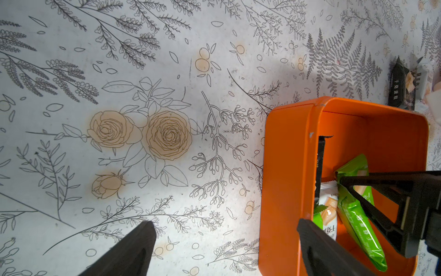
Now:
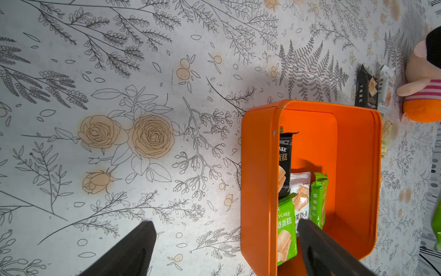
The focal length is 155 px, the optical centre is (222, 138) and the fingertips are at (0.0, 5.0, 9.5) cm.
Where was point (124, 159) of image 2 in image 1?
[137, 160]
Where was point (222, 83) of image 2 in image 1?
[244, 76]
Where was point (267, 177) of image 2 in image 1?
[300, 182]
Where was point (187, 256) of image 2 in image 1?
[204, 269]
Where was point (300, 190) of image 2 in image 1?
[328, 202]
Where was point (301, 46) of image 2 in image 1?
[331, 35]
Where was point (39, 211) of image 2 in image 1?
[45, 217]
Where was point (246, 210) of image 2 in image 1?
[266, 220]
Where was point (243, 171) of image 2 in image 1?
[266, 175]
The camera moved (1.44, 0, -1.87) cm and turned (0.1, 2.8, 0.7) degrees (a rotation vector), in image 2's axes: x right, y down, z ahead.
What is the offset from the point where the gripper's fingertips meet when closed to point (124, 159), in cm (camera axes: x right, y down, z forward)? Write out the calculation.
Same point in image 1: (137, 160)
Lens distortion: small
Without the rotation = (137, 160) rotated by (-0.1, -2.8, -0.7) degrees = (127, 162)
Parallax in x = 127 − 124 = 3 px, too small to triangulate
Estimated depth ≈ 14.0 cm
Right of the camera = (x − centre x) × depth ÷ focal length = (124 − 222) × 14.0 ÷ 155 = -8.9 cm
Down from the camera = (y − centre y) × depth ÷ focal length = (159 − 138) × 14.0 ÷ 155 = 1.9 cm
Offset = (right, down, depth) − fingertips = (-8.9, 1.9, 14.0) − (0.0, 5.0, 9.5) = (-8.9, -3.1, 4.5) cm
Would the fingertips close on that exact spot? no
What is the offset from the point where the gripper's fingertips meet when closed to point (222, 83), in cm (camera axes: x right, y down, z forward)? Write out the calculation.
Same point in image 1: (244, 76)
Lens distortion: small
Without the rotation = (244, 76) rotated by (-0.1, -2.8, -0.7) degrees = (236, 76)
Parallax in x = 236 − 222 = 14 px
Pixels from centre = 236 − 222 = 14 px
Depth = (focal length × move right − pixels from centre × move ahead) ÷ parallax = (155 × 1.44 − 14 × (-1.87)) ÷ 14 = (223.2 − (-26.18)) ÷ 14 = 249.38 ÷ 14 = 17.8 cm
Right of the camera ≈ 0.0 cm
Down from the camera ≈ -5.9 cm
Offset = (right, down, depth) − fingertips = (0.0, -5.9, 17.8) − (0.0, 5.0, 9.5) = (0.0, -10.9, 8.3) cm
Would the fingertips close on that exact spot? no
